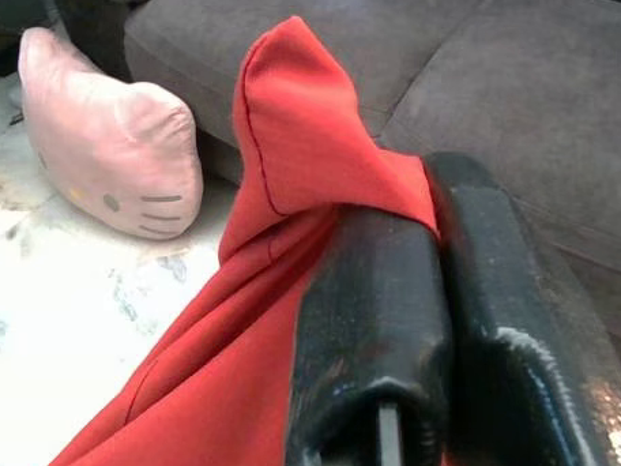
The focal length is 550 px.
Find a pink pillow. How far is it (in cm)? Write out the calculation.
Location: (112, 141)
Edges: (24, 100), (202, 190)
Apparent size = √((202 - 24)² + (190 - 100)²) = 199 px
Actual size ≈ 37.5 cm
Depth = focal length · actual size / apparent size = 550 · 37.5 / 199 = 103.6 cm
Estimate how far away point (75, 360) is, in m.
0.94
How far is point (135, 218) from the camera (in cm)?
104.5
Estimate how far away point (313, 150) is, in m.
0.07
